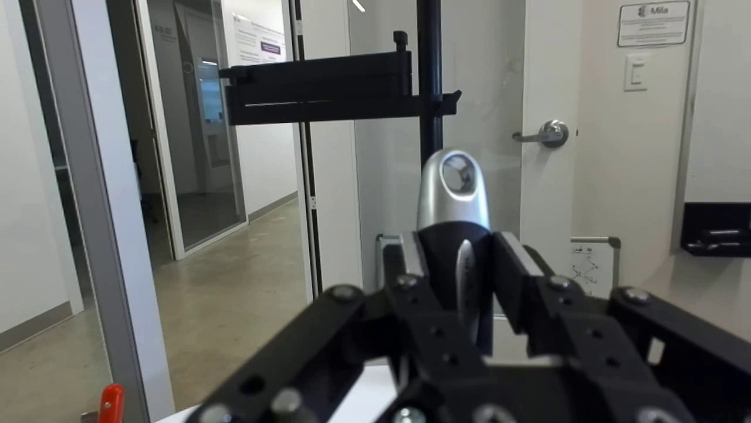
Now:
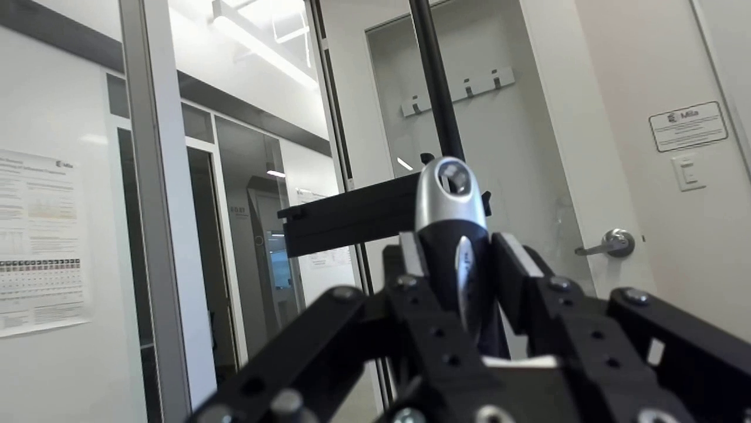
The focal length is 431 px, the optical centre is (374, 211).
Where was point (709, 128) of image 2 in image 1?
[671, 30]
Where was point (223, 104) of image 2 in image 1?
out of view
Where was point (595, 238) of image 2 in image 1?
[534, 126]
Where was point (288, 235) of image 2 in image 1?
[230, 99]
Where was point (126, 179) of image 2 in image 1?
out of view
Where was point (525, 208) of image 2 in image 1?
[477, 84]
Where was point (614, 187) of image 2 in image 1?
[566, 78]
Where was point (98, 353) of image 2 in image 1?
[4, 175]
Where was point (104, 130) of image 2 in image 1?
out of view
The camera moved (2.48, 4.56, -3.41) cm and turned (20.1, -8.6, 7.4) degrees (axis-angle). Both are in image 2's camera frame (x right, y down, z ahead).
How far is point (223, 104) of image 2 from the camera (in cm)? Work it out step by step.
Match in image 1: out of view, so can't triangulate
Depth: about 291.4 cm
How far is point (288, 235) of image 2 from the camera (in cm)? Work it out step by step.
Match in image 1: (230, 99)
Lens distortion: small
Without the rotation = (230, 99) rotated by (-20.1, 8.6, -7.4) degrees = (299, 268)
Disparity in y = 268 - 235 = 33 px
Pixels from centre = 268 - 211 = 57 px
Depth = (focal length * move down - pixels from centre * move ahead) / disparity = (431 * 4.56 - 57 * (-3.41)) / 33 = (1965.36 - (-194.37)) / 33 = 2159.73 / 33 = 65.4 cm
